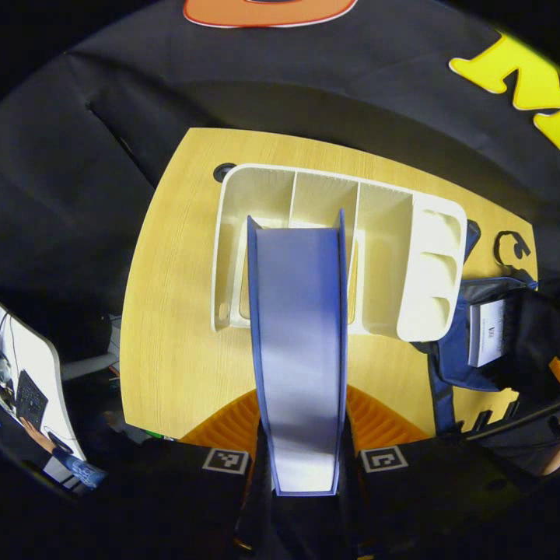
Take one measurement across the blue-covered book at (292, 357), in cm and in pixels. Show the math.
Physical span ≈ 3.8 cm
Opposite edges: (253, 359), (346, 356)
Span in pixels = sqrt((346 - 253)^2 + (359 - 356)^2) = 93 px
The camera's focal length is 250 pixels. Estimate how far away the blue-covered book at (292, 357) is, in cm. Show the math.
Depth = focal length * physical span / span in pixels = 250 * 3.8 / 93 = 10.2 cm
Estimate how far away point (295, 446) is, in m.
0.10
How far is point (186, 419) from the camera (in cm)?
36.9
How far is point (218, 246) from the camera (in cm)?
25.8
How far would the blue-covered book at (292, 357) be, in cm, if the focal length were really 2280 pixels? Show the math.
Depth = focal length * physical span / span in pixels = 2280 * 3.8 / 93 = 93.2 cm
